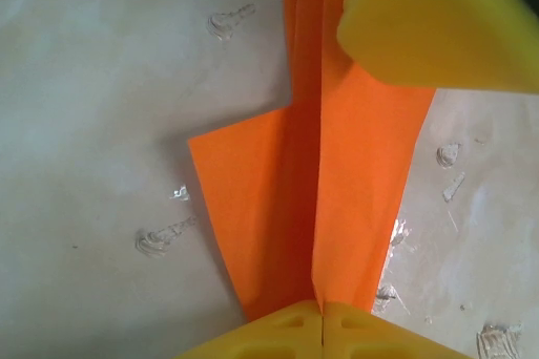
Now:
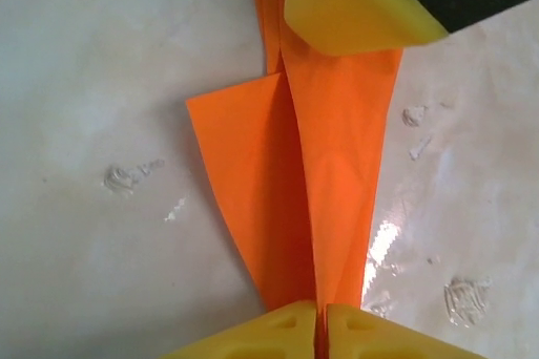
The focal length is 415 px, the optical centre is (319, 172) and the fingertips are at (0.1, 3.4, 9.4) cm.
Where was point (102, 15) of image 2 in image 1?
[126, 63]
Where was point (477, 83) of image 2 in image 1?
[512, 115]
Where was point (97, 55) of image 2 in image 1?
[117, 106]
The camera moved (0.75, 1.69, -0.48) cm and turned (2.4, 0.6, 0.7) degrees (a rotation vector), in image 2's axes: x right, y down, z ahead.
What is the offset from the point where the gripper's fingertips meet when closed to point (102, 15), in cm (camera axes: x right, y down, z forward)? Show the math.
Match in image 1: (126, 63)
Lens distortion: small
Without the rotation = (126, 63) rotated by (-2.4, -0.6, -0.7) degrees = (121, 83)
Disparity in y = 83 − 15 = 68 px
Pixels from centre = 83 − 172 = -89 px
Depth = (focal length × move down − pixels from centre × move ahead) ÷ disparity = (415 × 1.69 − (-89) × (-0.48)) ÷ 68 = (701.35 − 42.72) ÷ 68 = 658.63 ÷ 68 = 9.7 cm
Right of the camera = (x − centre x) × depth ÷ focal length = (102 − 319) × 9.7 ÷ 415 = -5.1 cm
Down from the camera = (y − centre y) × depth ÷ focal length = (15 − 172) × 9.7 ÷ 415 = -3.7 cm
Offset = (right, down, depth) − fingertips = (-5.1, -3.7, 9.7) − (0.1, 3.4, 9.4) = (-5.2, -7.1, 0.3) cm
Would closing now pinch that exact spot? no
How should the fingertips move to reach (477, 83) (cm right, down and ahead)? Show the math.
Match in image 1: (512, 115)
Lens distortion: small
Without the rotation = (512, 115) rotated by (-2.4, -0.6, -0.7) degrees = (505, 131)
Disparity in y = 131 − 83 = 48 px
Pixels from centre = 131 − 172 = -41 px
Depth = (focal length × move down − pixels from centre × move ahead) ÷ disparity = (415 × 1.69 − (-41) × (-0.48)) ÷ 48 = (701.35 − 19.68) ÷ 48 = 681.67 ÷ 48 = 14.2 cm
Right of the camera = (x − centre x) × depth ÷ focal length = (477 − 319) × 14.2 ÷ 415 = 5.4 cm
Down from the camera = (y − centre y) × depth ÷ focal length = (83 − 172) × 14.2 ÷ 415 = -3.0 cm
Offset = (right, down, depth) − fingertips = (5.4, -3.0, 14.2) − (0.1, 3.4, 9.4) = (5.3, -6.4, 4.8) cm
Would closing now pinch that exact spot? no
